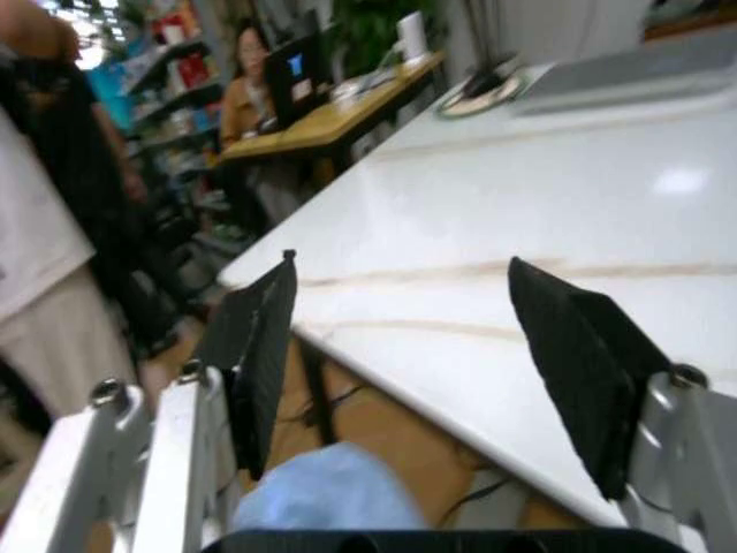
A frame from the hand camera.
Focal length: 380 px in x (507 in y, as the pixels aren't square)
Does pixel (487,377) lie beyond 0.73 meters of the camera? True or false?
False
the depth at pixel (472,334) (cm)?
Roughly 35.6 centimeters
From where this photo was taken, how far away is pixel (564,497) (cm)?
Roughly 22.9 centimeters
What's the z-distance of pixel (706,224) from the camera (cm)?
Roughly 36.2 centimeters
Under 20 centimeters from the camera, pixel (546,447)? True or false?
False
